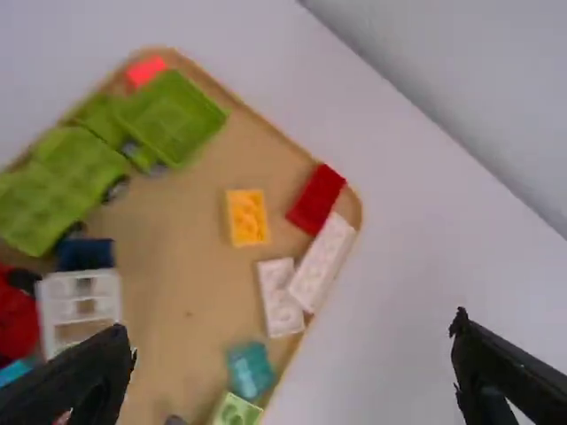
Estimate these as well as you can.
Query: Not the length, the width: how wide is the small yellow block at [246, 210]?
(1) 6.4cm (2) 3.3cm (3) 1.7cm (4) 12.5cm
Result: 2
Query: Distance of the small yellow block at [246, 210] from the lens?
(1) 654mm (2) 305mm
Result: 2
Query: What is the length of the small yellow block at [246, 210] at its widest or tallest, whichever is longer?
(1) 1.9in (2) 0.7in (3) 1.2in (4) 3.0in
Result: 1
